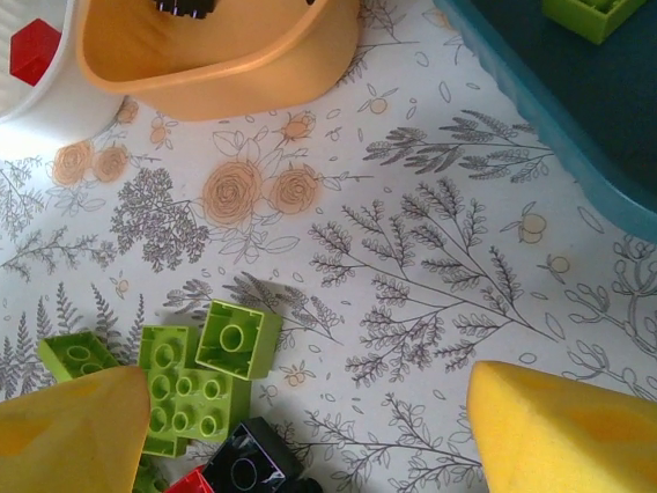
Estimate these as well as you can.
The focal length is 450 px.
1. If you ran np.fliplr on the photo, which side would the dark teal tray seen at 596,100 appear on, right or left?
Left.
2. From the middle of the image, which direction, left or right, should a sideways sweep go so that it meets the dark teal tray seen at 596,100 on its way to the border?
Right.
